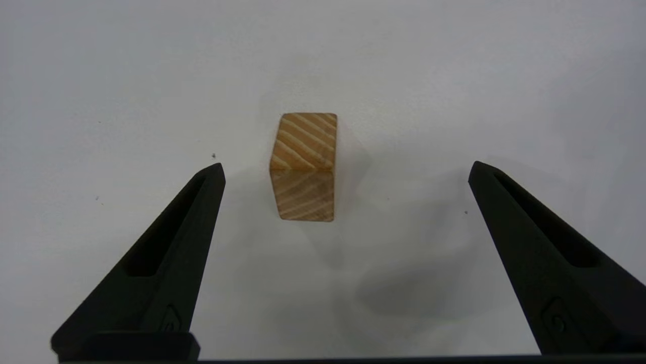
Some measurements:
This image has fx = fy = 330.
Distance from the point at (x=567, y=64) to the small wedge at (x=305, y=166)? (Unit: mm) Roughly is fine. Say it as you would aloud.
one hundred eighteen millimetres
From where this photo was taken, how far away is the small wedge at (x=305, y=166)? (Unit: mm) Roughly is fine. Say it as you would aloud.
one hundred twenty-four millimetres
Given the point at (x=511, y=249) and the point at (x=385, y=88), return the one farther from the camera.
the point at (x=385, y=88)
How far into the scene is the point at (x=341, y=285), counting from the camera? (Unit: mm) Roughly is fine. Say it as you would aloud.
one hundred forty-nine millimetres
Find out if the point at (x=433, y=21) is farther than 100 millimetres from the camera
Yes or no?
yes
From where this photo was taken, how far away is the point at (x=567, y=64)? (Unit: mm) Roughly is fine. Say it as you would aloud.
one hundred thirty-five millimetres
Compute the depth of the point at (x=581, y=179) in camera coordinates. (Unit: mm) Roughly is fine. Say it as you would aloud.
one hundred thirty-seven millimetres
what is distance of the point at (x=439, y=163) to the camera
(Unit: mm) Roughly is fine. Say it as you would aloud.
one hundred forty-two millimetres
